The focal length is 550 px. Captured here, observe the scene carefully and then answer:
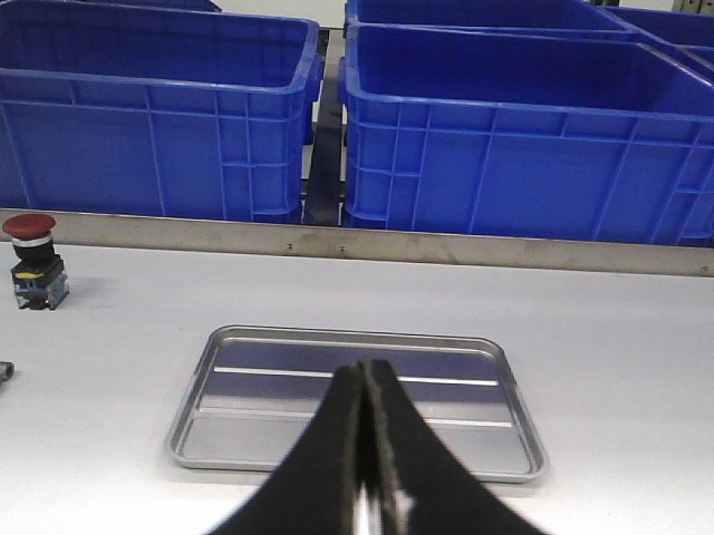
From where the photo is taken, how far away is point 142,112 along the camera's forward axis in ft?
1.721

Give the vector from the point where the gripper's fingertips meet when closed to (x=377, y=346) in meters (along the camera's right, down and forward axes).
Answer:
(0.017, 0.043, 0.338)

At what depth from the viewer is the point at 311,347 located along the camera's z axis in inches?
17.63

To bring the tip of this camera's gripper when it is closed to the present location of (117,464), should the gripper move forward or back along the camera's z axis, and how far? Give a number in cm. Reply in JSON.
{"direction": "forward", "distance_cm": 21.6}

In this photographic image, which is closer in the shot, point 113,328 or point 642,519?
point 642,519

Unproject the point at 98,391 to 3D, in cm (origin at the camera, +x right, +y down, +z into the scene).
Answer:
(-17.9, 9.6, 38.8)

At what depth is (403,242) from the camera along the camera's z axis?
0.598 m

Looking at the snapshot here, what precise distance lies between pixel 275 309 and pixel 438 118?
238 millimetres

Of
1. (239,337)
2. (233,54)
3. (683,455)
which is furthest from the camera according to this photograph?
(233,54)

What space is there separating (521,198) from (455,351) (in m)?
0.208

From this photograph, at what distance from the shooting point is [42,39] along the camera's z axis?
2.538 ft

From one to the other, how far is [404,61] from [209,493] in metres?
0.647

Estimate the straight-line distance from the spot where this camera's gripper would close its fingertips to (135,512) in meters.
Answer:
0.250

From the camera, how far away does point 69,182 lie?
0.571 m

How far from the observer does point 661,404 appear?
1.365 feet

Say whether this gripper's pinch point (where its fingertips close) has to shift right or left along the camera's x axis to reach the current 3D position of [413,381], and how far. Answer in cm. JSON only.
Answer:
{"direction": "right", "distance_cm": 4.2}

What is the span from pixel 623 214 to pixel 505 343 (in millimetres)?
225

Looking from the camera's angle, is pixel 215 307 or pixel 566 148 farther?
pixel 566 148

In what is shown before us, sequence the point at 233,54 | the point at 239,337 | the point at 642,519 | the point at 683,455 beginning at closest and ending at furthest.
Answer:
the point at 642,519
the point at 683,455
the point at 239,337
the point at 233,54

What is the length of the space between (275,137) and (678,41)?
910 mm

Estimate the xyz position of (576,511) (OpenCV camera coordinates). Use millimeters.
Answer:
(130, 149, 323)

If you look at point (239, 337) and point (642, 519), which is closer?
point (642, 519)

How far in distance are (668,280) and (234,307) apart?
0.462 meters

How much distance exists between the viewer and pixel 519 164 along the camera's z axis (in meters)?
0.555

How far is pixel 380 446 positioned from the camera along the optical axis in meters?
0.082

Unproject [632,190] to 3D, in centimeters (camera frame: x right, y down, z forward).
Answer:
(28.6, -6.7, 56.9)

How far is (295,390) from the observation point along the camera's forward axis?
398 mm
